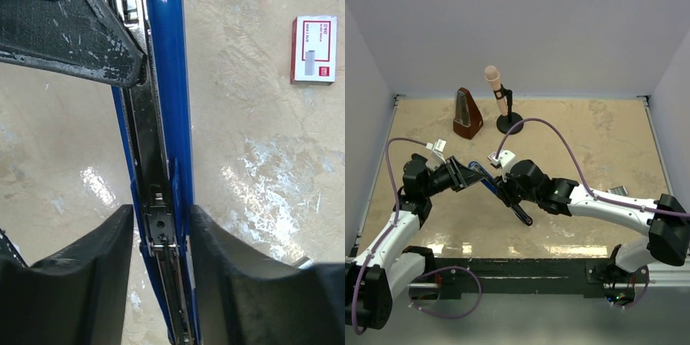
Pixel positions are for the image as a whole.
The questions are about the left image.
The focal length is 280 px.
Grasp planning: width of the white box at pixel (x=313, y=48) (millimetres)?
42

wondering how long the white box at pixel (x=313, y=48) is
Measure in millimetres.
69

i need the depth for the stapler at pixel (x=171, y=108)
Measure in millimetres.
124

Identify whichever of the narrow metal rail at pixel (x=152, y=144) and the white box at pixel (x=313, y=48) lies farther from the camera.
white box

